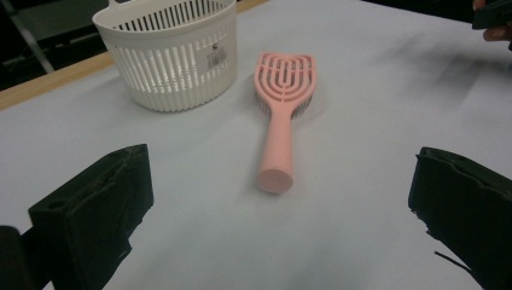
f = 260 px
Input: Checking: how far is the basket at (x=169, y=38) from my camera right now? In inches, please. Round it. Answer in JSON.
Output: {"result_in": 10}
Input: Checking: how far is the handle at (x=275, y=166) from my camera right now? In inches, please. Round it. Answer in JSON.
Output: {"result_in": 8}
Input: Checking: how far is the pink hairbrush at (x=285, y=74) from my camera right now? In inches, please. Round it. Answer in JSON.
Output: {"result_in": 12}
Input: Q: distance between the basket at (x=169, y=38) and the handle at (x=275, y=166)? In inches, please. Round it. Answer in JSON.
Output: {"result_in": 6}
